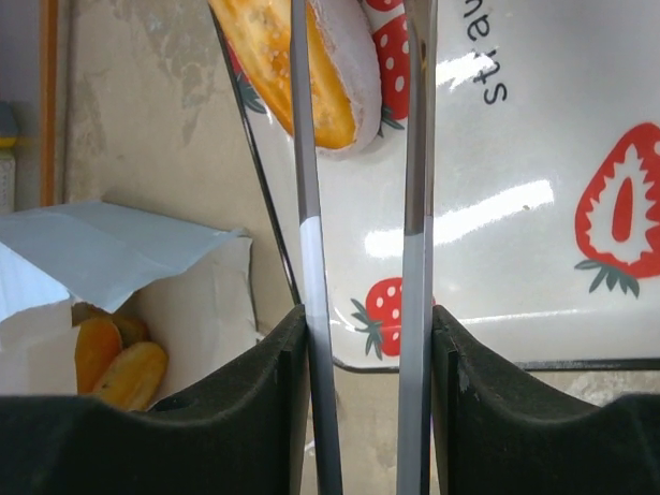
- What lateral correction lines the TCP up with the tray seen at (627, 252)?
(A) 104 millimetres right
(B) 104 millimetres left
- (A)
- From the fingertips, how far forward (along the gripper axis) is the tray?
(A) 248 millimetres
(B) 40 millimetres
(C) 73 millimetres
(D) 135 millimetres
- (B)
